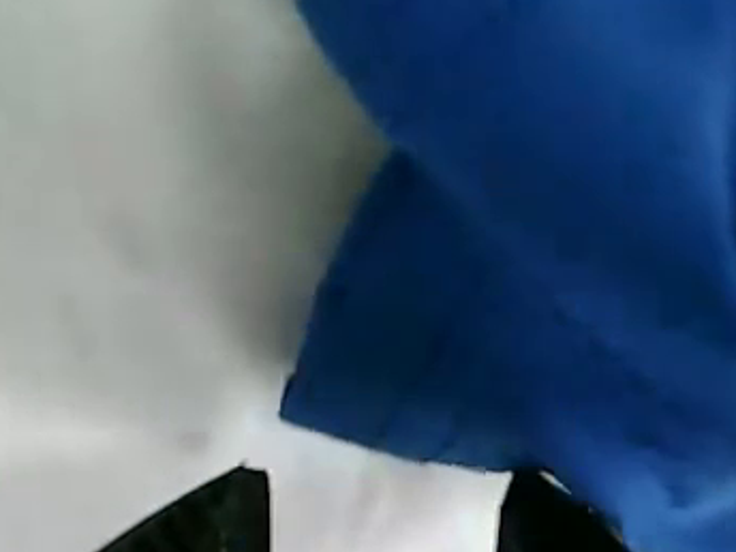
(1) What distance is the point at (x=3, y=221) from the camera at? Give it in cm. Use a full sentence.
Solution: In this image, the depth of the point at (x=3, y=221) is roughly 12.0 cm.
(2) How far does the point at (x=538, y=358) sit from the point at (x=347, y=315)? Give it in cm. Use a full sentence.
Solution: A string stretched from the point at (x=347, y=315) to the point at (x=538, y=358) would measure 2.7 cm.
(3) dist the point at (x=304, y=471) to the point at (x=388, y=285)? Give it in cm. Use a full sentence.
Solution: Between the point at (x=304, y=471) and the point at (x=388, y=285), the distance is 2.9 cm.
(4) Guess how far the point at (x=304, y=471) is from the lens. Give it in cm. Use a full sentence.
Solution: Along the camera's viewing axis, the point at (x=304, y=471) is 13.5 cm out.
